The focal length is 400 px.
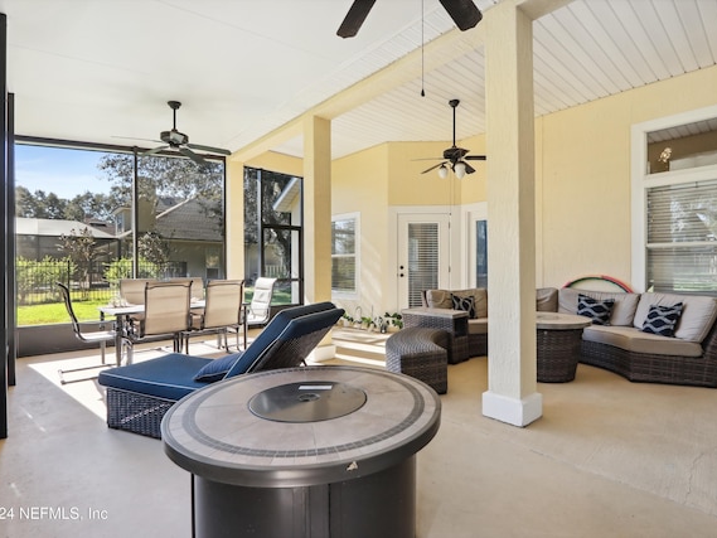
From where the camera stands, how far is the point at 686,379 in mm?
3693

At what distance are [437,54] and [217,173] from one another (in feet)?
16.0

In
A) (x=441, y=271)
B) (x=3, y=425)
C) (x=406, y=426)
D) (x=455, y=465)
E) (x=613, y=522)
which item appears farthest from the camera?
(x=441, y=271)

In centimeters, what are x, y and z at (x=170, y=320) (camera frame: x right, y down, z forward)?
(-206, 57, 442)

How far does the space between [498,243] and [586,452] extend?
1.49 m

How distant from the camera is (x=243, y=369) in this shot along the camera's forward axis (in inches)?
90.8

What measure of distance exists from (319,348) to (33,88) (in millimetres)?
4354

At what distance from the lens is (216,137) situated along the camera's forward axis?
21.0ft

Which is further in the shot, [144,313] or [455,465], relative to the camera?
[144,313]

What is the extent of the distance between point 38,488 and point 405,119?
563 centimetres

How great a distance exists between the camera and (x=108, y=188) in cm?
633

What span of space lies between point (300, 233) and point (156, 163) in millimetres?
2798

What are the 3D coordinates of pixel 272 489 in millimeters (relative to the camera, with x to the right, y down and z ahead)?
(-263, 682, 1234)

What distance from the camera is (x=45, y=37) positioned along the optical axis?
11.5 ft

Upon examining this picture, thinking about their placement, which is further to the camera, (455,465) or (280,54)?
(280,54)

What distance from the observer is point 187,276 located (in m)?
6.89

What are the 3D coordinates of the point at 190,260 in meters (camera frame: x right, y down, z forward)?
(-2.88, -0.15, 6.94)

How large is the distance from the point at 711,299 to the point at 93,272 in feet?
25.9

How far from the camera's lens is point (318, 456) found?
3.93 ft

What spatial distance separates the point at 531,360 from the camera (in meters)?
2.96

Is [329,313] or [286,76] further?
[286,76]

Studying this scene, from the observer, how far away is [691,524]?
1.77 m

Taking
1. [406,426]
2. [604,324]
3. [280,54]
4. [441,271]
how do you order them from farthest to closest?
1. [441,271]
2. [604,324]
3. [280,54]
4. [406,426]
